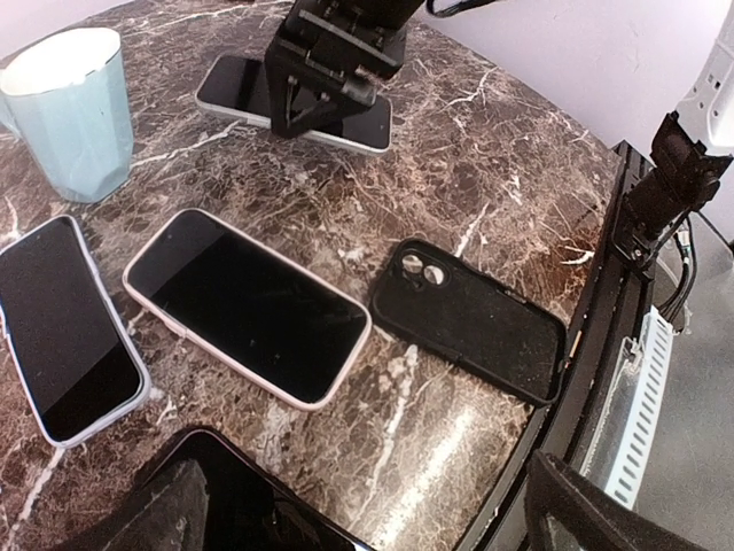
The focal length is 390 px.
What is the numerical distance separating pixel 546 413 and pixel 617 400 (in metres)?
0.079

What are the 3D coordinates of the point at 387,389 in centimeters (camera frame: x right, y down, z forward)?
(1.8, 6.8, 23.4)

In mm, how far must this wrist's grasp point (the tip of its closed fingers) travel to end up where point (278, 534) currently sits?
117

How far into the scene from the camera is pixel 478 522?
0.200 m

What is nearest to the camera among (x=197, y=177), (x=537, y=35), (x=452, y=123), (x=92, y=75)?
(x=92, y=75)

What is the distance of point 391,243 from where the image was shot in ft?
0.954

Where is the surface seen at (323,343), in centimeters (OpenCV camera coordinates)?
(-1.9, 3.9, 22.6)

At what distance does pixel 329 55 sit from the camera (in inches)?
7.20

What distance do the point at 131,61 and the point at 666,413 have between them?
0.654 meters

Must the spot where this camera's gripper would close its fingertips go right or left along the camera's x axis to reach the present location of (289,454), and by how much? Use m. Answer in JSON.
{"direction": "left", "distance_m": 0.040}

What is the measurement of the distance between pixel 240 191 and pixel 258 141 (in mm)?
60

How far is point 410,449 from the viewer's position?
0.217 meters

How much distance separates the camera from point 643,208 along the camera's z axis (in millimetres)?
363

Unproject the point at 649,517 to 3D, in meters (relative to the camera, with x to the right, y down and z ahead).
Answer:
(0.235, 0.192, 0.214)

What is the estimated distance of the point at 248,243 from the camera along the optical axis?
24.8 centimetres

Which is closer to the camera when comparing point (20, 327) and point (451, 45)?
point (20, 327)

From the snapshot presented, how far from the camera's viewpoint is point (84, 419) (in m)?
0.169

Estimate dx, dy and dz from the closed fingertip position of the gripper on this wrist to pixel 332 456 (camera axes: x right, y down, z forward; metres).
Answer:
(-0.017, 0.046, 0.113)

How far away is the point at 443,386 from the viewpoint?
242 millimetres

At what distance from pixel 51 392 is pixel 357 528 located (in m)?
0.189

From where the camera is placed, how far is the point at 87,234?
0.772 ft

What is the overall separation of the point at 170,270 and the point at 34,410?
0.122 meters

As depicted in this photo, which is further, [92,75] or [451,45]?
[451,45]

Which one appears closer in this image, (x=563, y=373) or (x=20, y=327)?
(x=20, y=327)

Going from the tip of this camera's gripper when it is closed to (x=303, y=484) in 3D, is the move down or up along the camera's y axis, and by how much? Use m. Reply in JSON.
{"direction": "down", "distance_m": 0.059}

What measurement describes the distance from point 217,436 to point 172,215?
16.0 cm

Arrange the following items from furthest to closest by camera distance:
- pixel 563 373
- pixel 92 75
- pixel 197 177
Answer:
pixel 197 177
pixel 563 373
pixel 92 75
